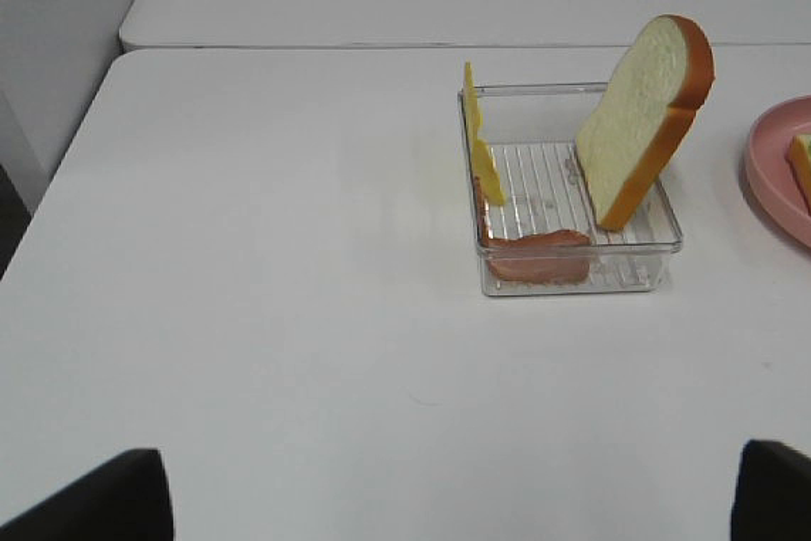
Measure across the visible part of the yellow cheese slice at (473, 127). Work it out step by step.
True span ≈ 9.4 cm
Edge pixels: (463, 86), (494, 205)
Span in the image = √((494 − 463)² + (205 − 86)²) = 123 px
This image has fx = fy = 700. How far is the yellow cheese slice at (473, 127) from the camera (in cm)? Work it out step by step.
Distance = focal length × true span / span in the image = 700 × 9.4 / 123 = 53.5 cm
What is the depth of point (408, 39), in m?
0.70
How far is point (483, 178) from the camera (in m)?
0.53
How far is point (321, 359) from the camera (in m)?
0.44
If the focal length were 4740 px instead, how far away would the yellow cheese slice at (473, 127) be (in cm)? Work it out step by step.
Distance = focal length × true span / span in the image = 4740 × 9.4 / 123 = 362.2 cm
